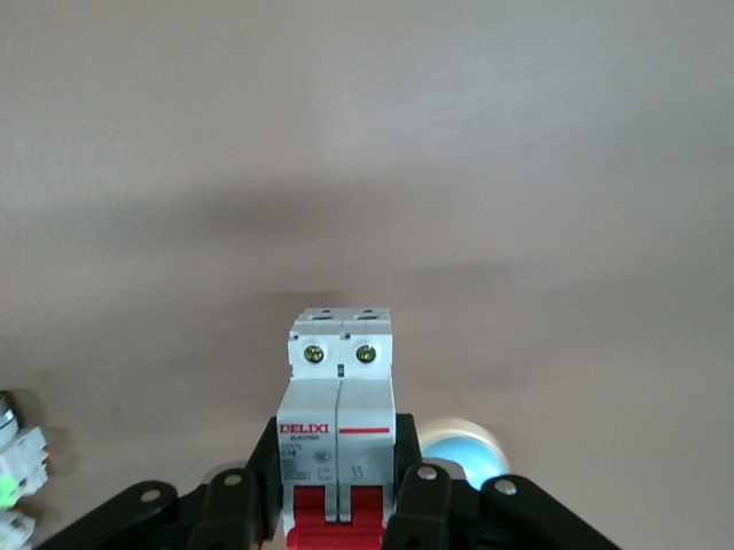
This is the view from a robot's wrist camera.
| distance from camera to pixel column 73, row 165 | 9.4 in |
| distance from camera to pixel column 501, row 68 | 8.8 in |
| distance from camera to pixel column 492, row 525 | 4.0 in |
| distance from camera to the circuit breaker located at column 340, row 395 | 5.7 in |
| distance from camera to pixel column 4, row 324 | 10.5 in |
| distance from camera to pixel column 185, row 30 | 8.7 in |
